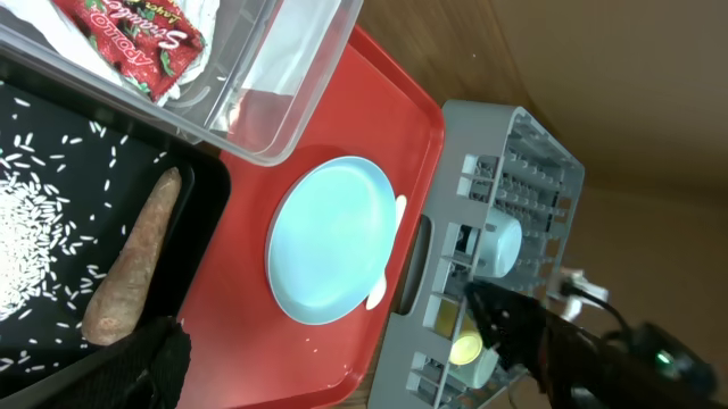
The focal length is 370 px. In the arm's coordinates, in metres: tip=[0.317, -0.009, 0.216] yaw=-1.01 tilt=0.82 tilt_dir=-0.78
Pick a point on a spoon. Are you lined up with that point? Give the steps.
Spoon: pixel (378, 293)
Spot straight below the gripper: (118, 186)
Offset right in the image ≈ 0.271 m
Offset up in the image ≈ -0.191 m
Image right, in the arm's axes = (cos(yaw), sin(yaw)) = (cos(-1.01), sin(-1.01)) = (0.532, -0.847)
Image up, in the arm's axes = (-sin(yaw), cos(yaw)) = (0.847, 0.532)
Move = offset right * image right + offset up * image up = 0.271 * (0.532, -0.847) + (-0.191) * (0.847, 0.532) = (-0.018, -0.331) m
Target = tip + move = (0.317, -0.009) + (-0.018, -0.331) = (0.299, -0.340) m
Length of the move = sqrt((-0.018)^2 + (-0.331)^2) = 0.331 m
Lined up (within 0.02 m)? 0.331 >= 0.02, so no
